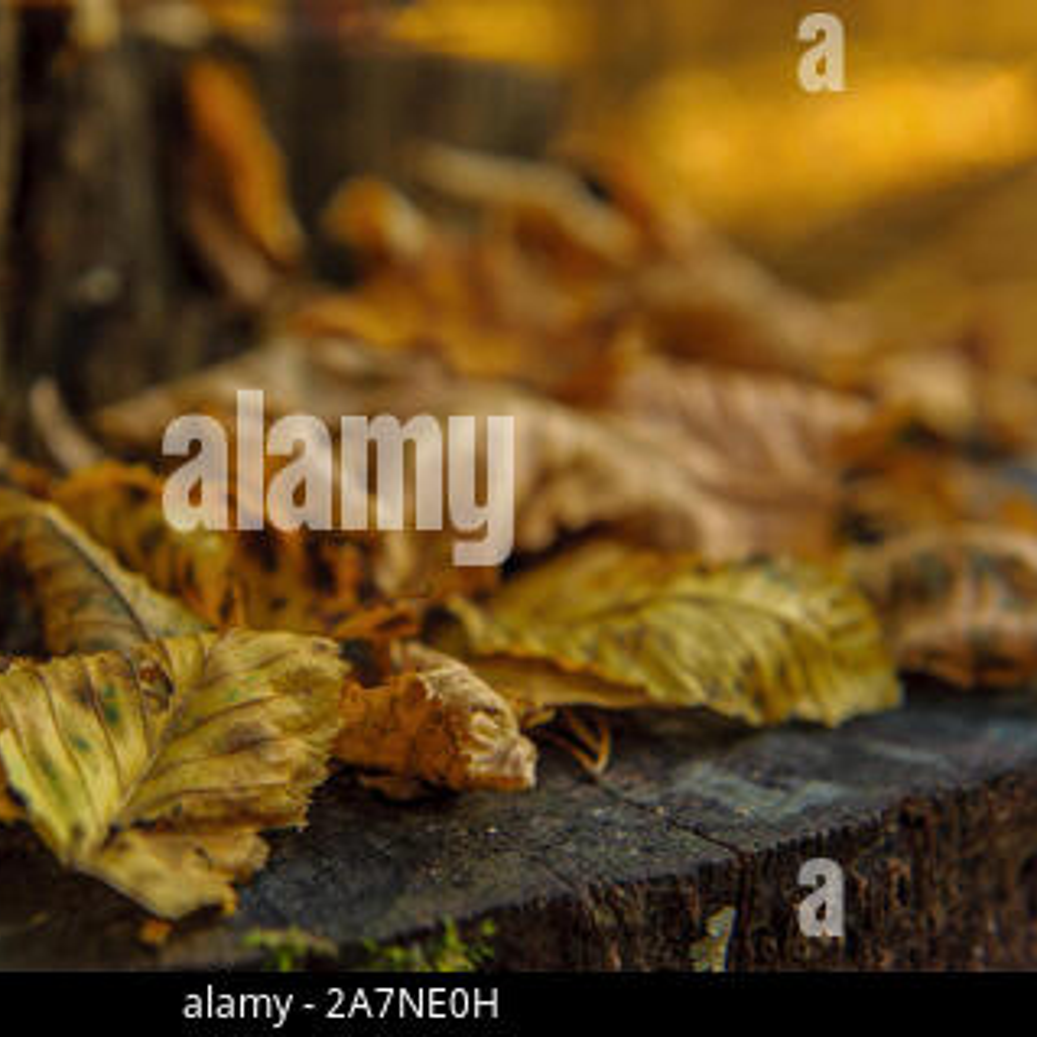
Estimate how far from the lens the brown leaf at (547,453) is. Tell me briefly.
16.0 inches, roughly.

